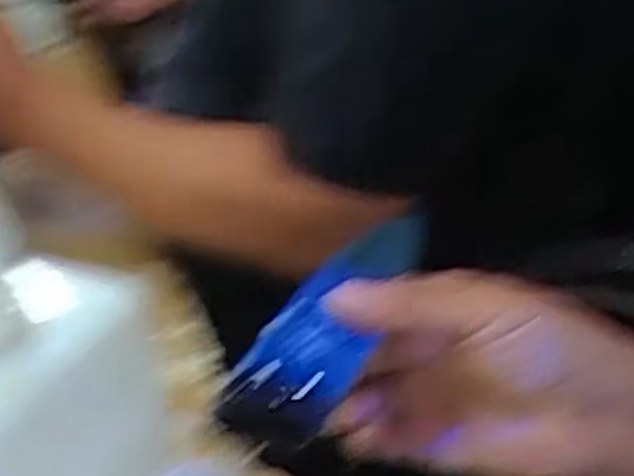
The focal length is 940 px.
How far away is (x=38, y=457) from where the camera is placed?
1.135 feet

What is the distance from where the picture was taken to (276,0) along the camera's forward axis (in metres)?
0.852

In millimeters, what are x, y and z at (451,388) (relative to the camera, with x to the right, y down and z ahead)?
(53, 59, 367)

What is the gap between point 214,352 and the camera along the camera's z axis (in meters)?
0.627

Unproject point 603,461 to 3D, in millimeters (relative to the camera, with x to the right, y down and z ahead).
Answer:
(105, 82, 341)

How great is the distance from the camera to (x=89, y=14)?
126.7 cm

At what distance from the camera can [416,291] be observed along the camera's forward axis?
13.57 inches

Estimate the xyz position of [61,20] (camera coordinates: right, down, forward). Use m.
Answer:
(-0.335, -0.282, 1.266)

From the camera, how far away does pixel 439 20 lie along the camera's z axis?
95.9 centimetres

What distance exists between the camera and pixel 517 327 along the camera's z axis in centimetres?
33.6

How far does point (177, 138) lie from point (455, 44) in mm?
425

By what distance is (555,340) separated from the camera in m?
0.335

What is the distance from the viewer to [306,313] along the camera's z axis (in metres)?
0.333
